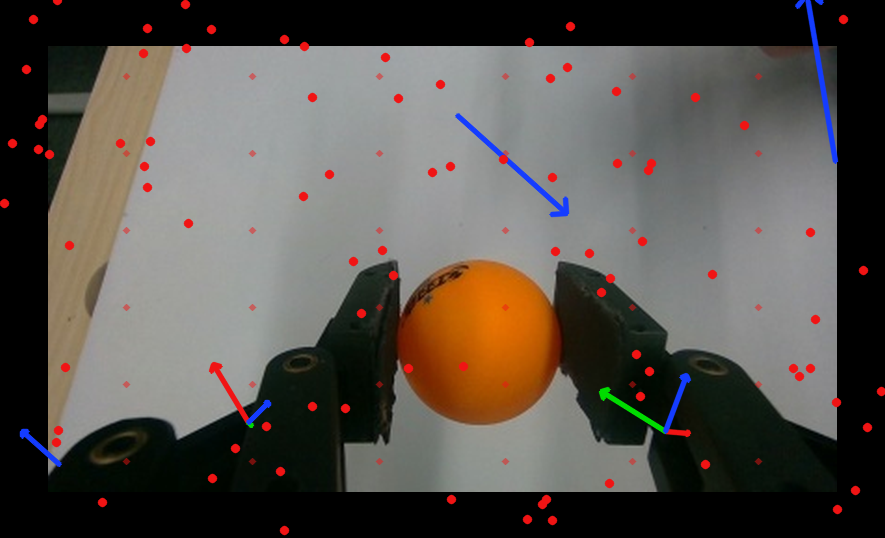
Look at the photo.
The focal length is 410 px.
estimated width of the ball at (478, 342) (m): 0.03
